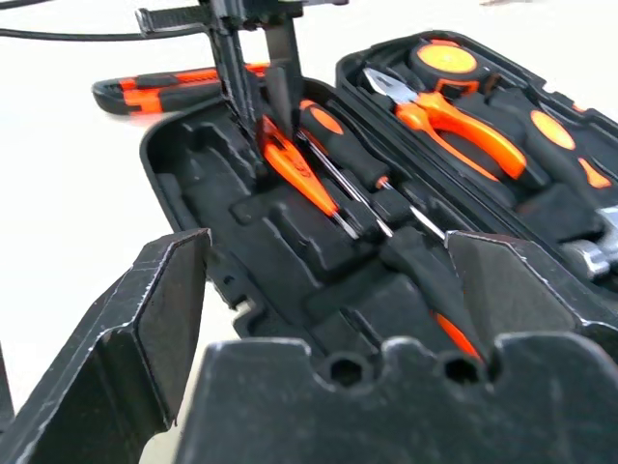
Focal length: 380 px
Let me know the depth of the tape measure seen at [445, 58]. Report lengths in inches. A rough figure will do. 12 inches.
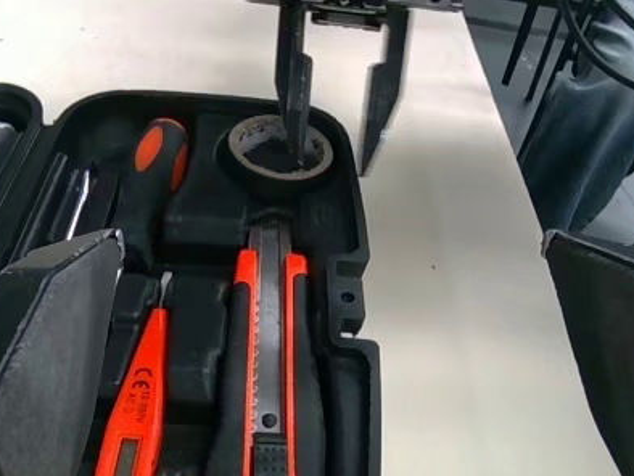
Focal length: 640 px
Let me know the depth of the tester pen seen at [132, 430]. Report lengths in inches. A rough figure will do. 8 inches.
